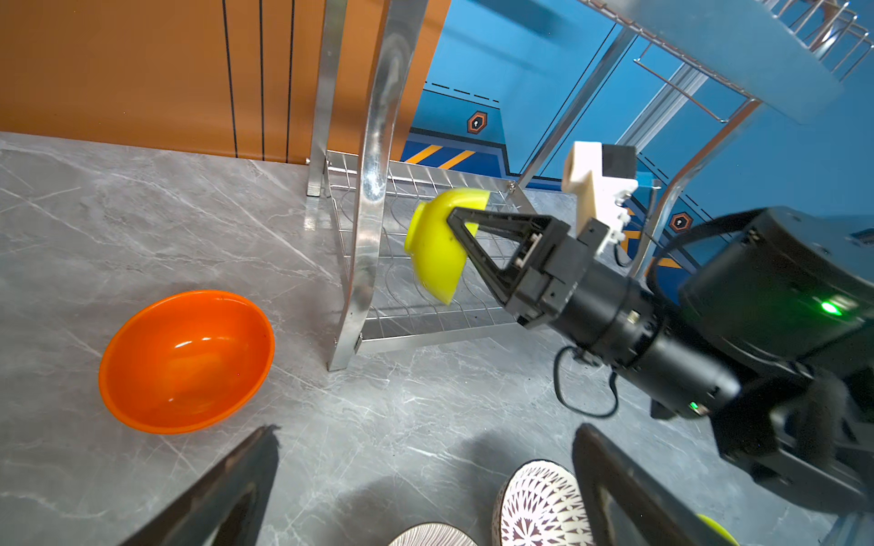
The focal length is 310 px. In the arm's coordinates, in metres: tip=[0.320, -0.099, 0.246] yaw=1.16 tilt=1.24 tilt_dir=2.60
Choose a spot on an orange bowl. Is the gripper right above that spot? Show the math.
Orange bowl: at (186, 361)
Spot straight below the gripper: (326, 520)
Error right in the picture ≈ -0.142 m
Error up in the picture ≈ 0.096 m
Picture right, in the arm's axes = (cos(yaw), sin(yaw)) = (cos(1.16), sin(1.16)) = (0.399, 0.917)
Picture up, in the arm's axes = (-sin(yaw), cos(yaw)) = (-0.917, 0.399)
Move = error right · picture right + error up · picture up = -0.142 · (0.399, 0.917) + 0.096 · (-0.917, 0.399) = (-0.145, -0.092) m
Target = tip + move = (0.320, -0.099) + (-0.145, -0.092) = (0.175, -0.191) m
Distance to move = √((-0.145)² + (-0.092)²) = 0.172 m
Lined up (within 0.02 m)? 0.172 ≥ 0.02, so no
